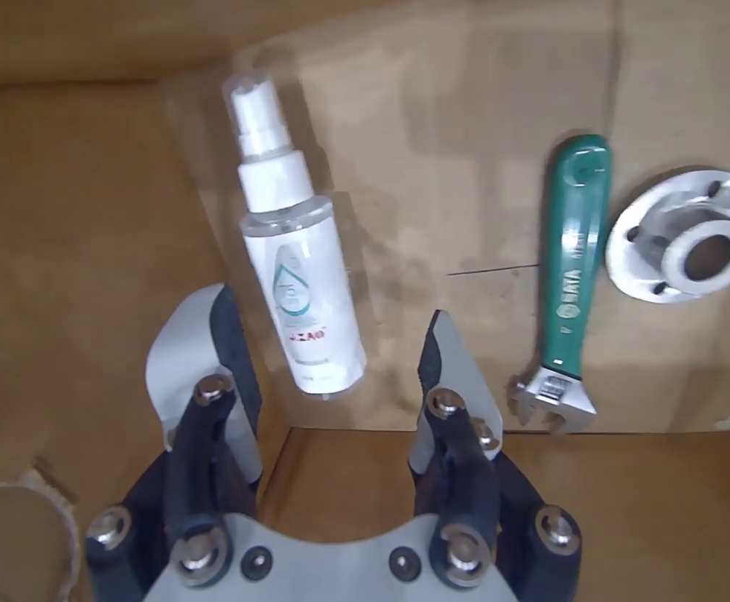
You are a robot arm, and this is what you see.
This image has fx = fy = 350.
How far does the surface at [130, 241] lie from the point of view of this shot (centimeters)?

12.6 centimeters

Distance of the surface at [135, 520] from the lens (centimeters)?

6.2 centimeters

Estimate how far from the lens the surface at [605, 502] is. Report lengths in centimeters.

17.1 centimeters

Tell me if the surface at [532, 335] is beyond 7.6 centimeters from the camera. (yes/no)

yes

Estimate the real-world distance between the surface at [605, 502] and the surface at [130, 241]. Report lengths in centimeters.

24.7 centimeters

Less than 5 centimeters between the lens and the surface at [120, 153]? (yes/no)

no

